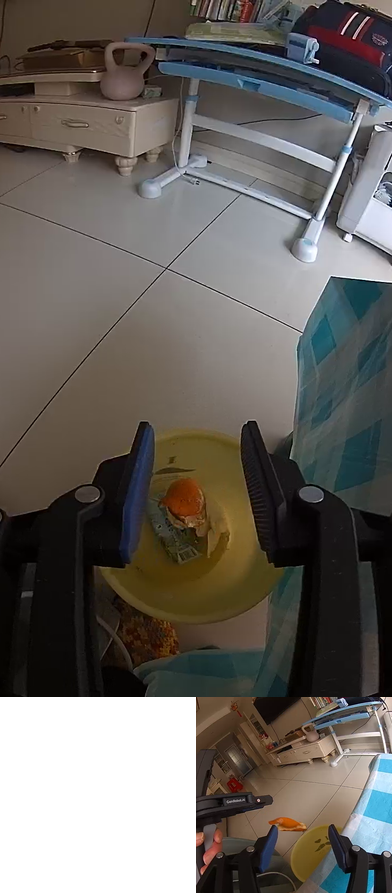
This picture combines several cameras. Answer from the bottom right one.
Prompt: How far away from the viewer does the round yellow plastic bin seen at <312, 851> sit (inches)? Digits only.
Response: 16.8

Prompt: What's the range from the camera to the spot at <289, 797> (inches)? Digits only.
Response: 46.7

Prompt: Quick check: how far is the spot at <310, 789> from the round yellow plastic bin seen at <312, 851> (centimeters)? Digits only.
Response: 72.1

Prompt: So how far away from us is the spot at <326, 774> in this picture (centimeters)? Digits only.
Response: 113.9

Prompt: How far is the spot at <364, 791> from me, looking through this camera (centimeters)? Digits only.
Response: 16.6

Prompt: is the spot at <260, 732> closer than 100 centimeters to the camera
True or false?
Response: false

